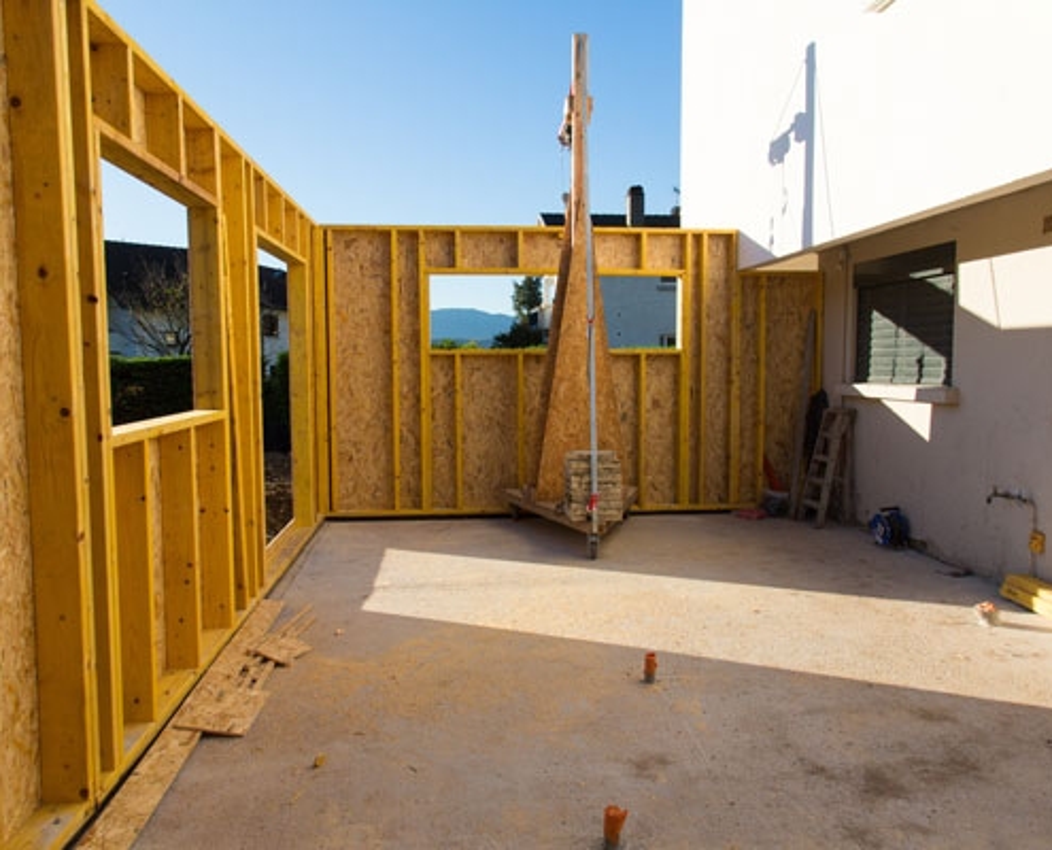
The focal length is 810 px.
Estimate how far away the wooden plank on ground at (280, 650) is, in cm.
490.6
